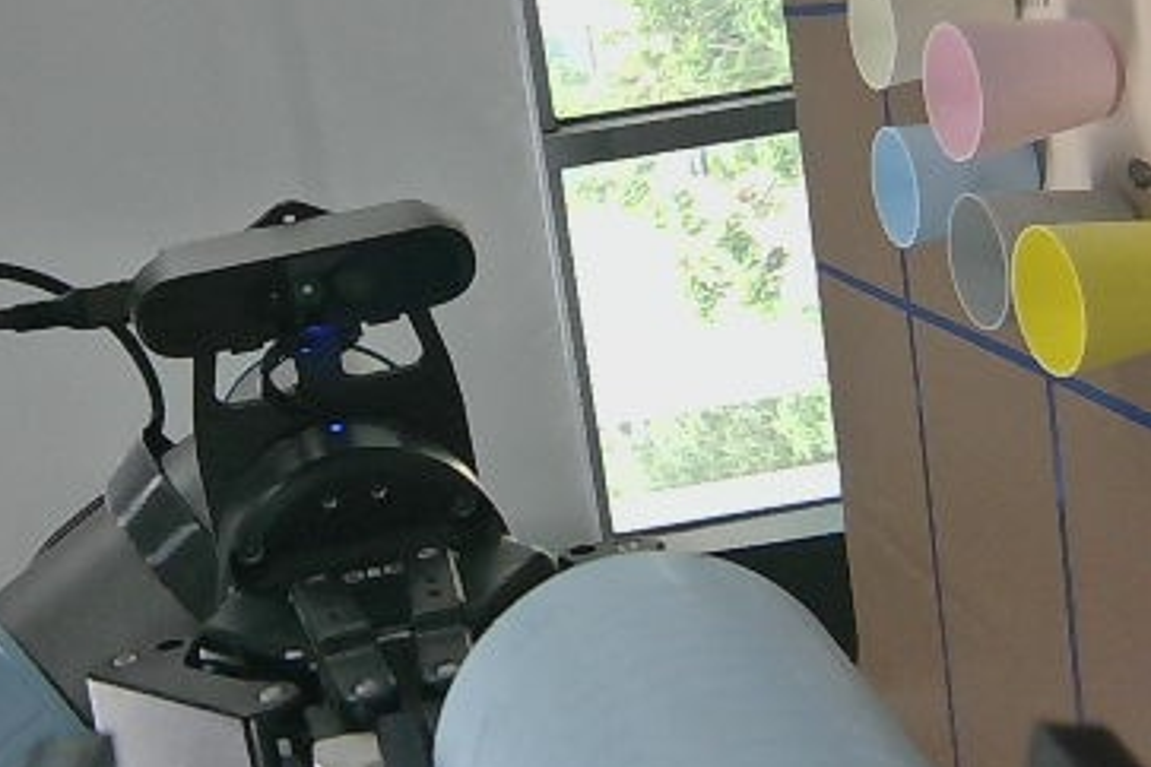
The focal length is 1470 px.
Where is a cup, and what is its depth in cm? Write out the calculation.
Position in the image: (1006, 83)
Opposite edges: (1020, 24), (1025, 141)
Apparent span = √((1025 − 1020)² + (141 − 24)²) = 117 px
Actual span ≈ 6.3 cm
Distance = focal length × actual span ÷ apparent span = 1470 × 6.3 ÷ 117 = 79.2 cm
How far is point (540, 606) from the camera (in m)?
0.24
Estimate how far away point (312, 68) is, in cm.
241.5
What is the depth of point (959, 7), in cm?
87.9
